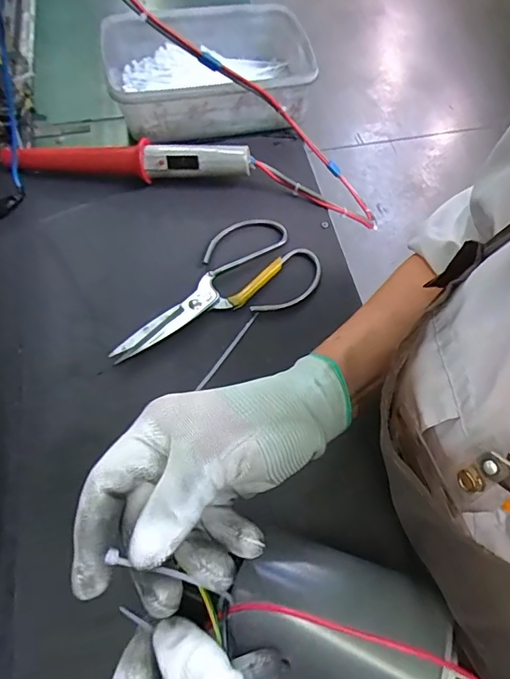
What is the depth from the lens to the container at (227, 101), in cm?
55.8
